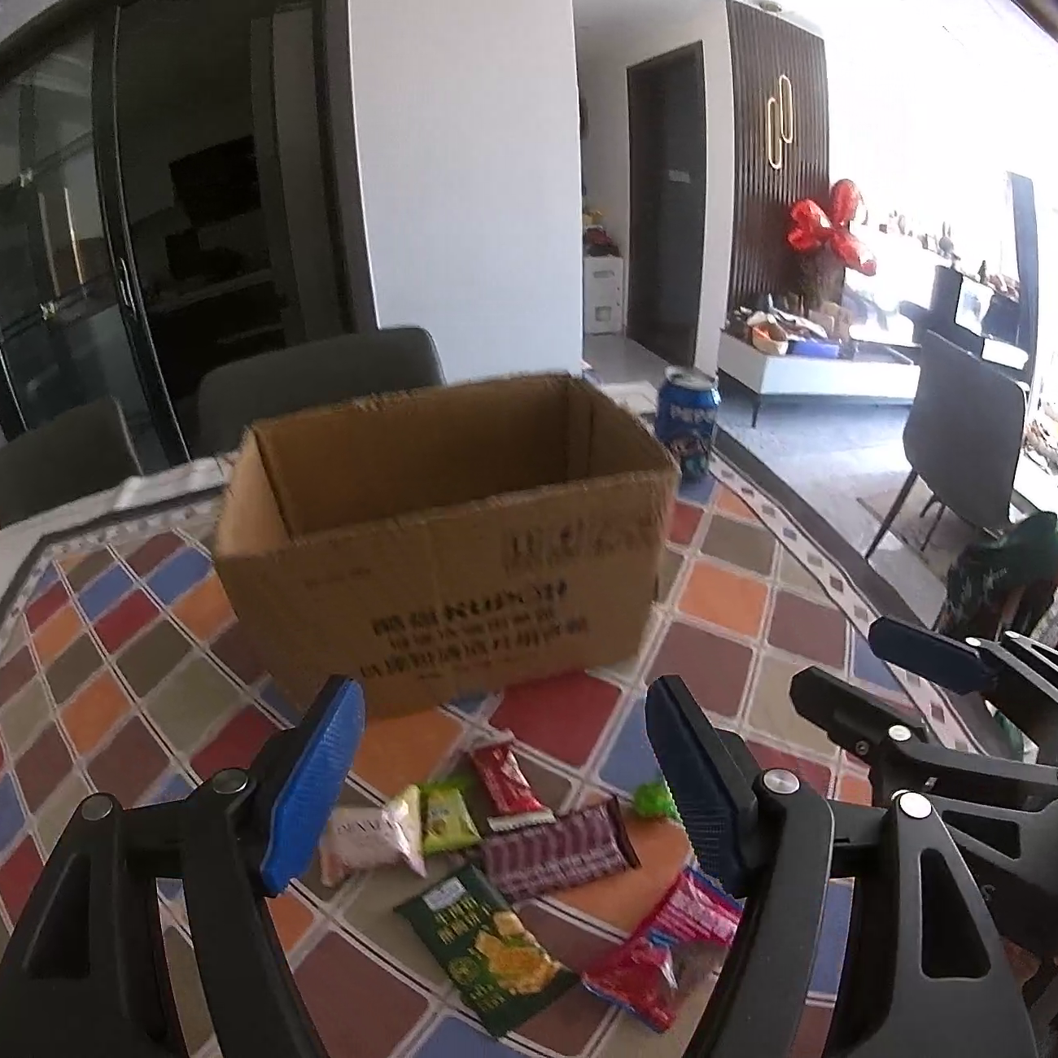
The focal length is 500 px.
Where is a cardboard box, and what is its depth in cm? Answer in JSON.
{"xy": [426, 545], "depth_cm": 22.1}
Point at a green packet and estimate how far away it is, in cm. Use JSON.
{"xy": [508, 978], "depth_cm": 17.2}
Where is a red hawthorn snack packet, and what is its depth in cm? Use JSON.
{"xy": [684, 938], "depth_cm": 17.6}
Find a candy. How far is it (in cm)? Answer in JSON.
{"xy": [584, 846], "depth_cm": 22.8}
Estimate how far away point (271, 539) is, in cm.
30.4
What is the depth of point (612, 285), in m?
3.17
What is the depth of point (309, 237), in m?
1.19
